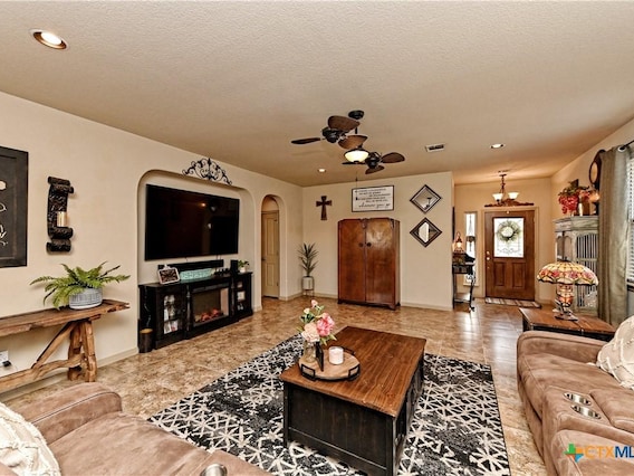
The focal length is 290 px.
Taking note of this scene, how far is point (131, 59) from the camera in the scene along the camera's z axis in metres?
1.99

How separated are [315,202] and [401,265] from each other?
2.41m

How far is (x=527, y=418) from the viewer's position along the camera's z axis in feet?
7.14

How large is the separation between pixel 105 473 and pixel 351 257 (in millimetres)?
5176

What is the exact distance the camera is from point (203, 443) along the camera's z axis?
1972 mm

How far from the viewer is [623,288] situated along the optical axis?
3.28 m

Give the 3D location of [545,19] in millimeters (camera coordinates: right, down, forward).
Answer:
(1285, -1234, 1723)

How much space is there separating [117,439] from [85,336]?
1.90 m

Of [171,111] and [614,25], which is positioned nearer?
[614,25]

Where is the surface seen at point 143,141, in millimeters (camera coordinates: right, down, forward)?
(-2165, -1202, 3533)

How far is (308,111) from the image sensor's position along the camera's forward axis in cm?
285

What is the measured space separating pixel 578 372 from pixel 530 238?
5546mm

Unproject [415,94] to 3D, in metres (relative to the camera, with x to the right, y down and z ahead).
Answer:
(0.85, -1.25, 2.59)

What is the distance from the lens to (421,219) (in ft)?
19.4

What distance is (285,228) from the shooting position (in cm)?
644

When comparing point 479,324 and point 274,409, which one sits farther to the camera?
point 479,324

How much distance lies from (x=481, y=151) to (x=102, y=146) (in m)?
4.92

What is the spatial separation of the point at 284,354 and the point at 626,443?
2777 millimetres

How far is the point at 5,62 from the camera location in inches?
78.1

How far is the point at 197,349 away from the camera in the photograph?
3.62 metres

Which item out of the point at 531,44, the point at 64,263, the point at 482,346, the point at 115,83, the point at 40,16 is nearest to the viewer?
the point at 40,16

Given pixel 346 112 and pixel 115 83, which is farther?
pixel 346 112

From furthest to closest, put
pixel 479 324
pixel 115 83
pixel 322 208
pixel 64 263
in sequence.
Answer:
pixel 322 208 → pixel 479 324 → pixel 64 263 → pixel 115 83
